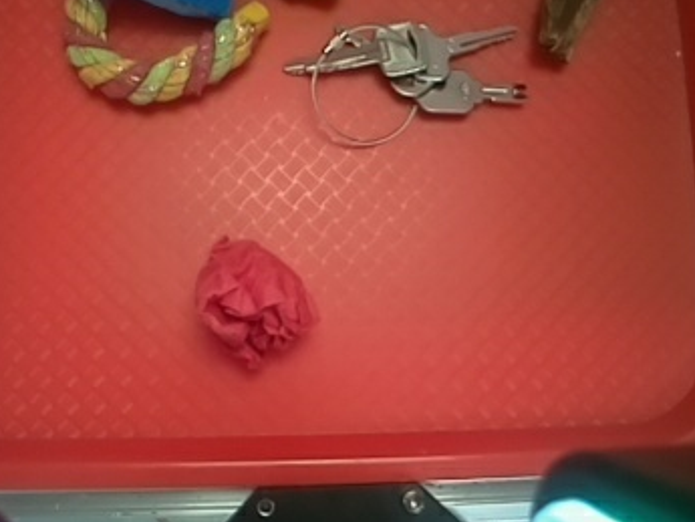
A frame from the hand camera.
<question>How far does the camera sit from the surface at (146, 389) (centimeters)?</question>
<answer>27.3 cm</answer>
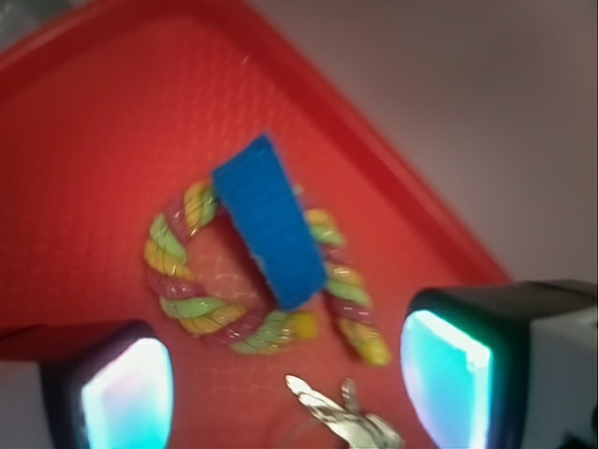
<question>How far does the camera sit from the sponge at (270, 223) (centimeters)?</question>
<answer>12.5 cm</answer>
